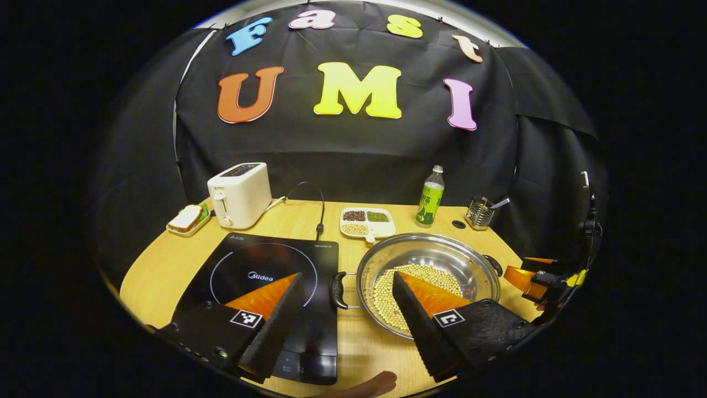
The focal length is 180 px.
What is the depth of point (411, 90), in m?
0.562
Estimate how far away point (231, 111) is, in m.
0.522
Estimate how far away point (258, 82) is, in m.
0.488
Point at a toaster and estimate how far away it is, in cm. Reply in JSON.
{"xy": [238, 194], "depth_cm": 38.2}
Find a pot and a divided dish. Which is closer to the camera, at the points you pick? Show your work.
Pot: at (428, 276), depth: about 29.6 cm
Divided dish: at (367, 220), depth: about 50.1 cm
Depths: 29.6 < 50.1
Answer: pot
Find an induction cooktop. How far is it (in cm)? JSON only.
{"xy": [260, 271], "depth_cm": 24.9}
